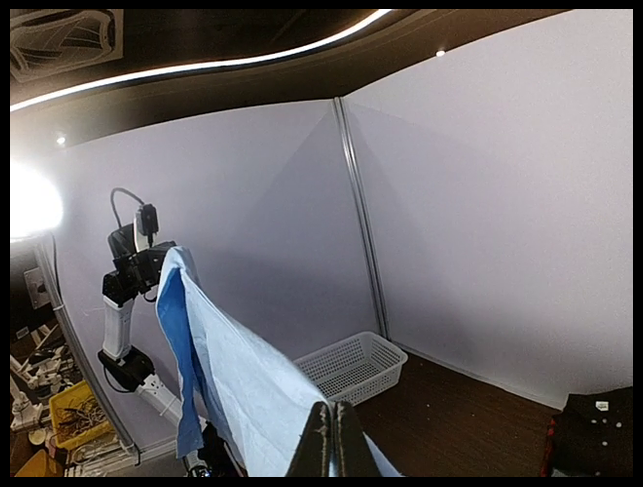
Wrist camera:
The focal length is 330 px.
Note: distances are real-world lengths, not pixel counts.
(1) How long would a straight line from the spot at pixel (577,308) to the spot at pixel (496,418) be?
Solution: 35.0 cm
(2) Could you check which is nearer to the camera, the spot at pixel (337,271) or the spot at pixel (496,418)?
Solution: the spot at pixel (496,418)
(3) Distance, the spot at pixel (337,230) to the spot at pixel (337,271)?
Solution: 14.4 cm
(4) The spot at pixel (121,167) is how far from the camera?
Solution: 76.2 cm
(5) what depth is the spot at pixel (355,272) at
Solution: 121.0 cm
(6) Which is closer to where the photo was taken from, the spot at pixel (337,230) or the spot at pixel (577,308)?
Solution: the spot at pixel (577,308)
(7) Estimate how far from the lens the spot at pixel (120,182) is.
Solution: 76.3 cm
